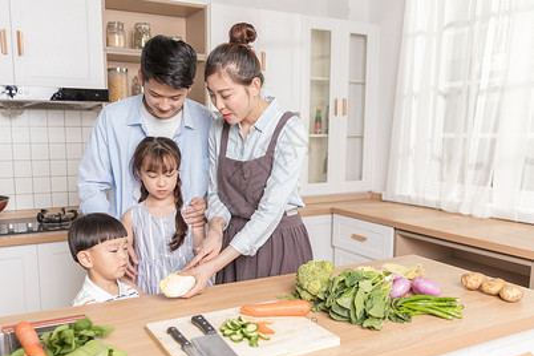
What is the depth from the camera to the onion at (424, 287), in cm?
123.1
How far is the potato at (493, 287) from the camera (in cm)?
126.8
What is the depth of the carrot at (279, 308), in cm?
110.4
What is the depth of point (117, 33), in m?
2.61
